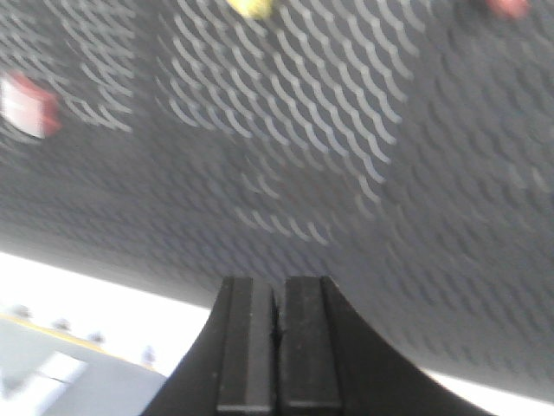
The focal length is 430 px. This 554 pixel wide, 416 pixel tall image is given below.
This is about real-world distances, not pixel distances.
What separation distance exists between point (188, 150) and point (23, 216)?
0.633 ft

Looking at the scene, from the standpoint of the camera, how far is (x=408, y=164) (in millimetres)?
310

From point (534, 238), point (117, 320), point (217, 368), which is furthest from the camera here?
point (117, 320)

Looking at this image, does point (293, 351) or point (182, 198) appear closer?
point (293, 351)

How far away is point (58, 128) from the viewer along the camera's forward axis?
0.372 metres

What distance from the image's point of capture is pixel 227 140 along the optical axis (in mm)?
339

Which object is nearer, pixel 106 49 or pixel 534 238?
pixel 534 238

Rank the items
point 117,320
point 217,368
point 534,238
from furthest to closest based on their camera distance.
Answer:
1. point 117,320
2. point 534,238
3. point 217,368

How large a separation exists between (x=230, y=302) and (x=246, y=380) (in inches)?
1.04

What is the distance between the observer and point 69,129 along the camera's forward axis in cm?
37.0

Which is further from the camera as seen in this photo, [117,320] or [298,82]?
[117,320]

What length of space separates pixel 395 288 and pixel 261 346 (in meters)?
0.288

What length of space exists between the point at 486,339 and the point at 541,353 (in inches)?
1.59

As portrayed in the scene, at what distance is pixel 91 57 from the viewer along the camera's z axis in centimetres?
34.1

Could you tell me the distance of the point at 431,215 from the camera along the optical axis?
0.318 metres

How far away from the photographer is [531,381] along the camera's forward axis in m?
0.344

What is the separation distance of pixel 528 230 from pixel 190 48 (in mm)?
277

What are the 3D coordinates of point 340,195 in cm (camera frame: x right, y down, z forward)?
(5.0, 0.1, 33.2)

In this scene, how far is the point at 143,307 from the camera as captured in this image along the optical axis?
1.327 ft

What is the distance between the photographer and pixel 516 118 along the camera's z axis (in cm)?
28.2

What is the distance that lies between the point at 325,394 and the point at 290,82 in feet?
0.881

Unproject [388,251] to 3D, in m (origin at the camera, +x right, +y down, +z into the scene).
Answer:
(0.088, 0.045, 0.338)

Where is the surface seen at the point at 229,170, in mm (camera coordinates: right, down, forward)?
(-38, -19, 348)
